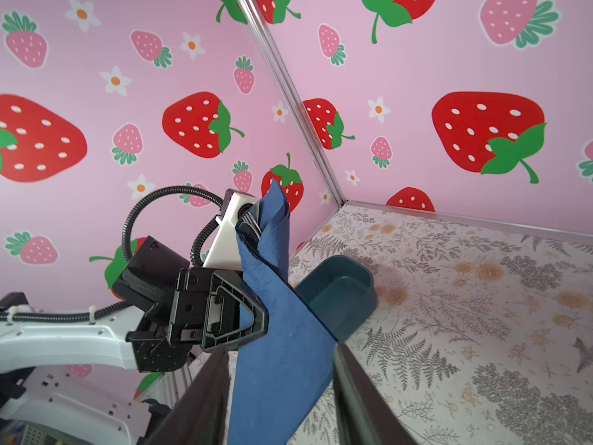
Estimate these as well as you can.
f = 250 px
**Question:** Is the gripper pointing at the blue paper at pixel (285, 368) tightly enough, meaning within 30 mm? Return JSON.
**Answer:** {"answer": false}

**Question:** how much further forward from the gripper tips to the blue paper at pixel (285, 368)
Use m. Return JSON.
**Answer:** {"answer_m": 0.031}

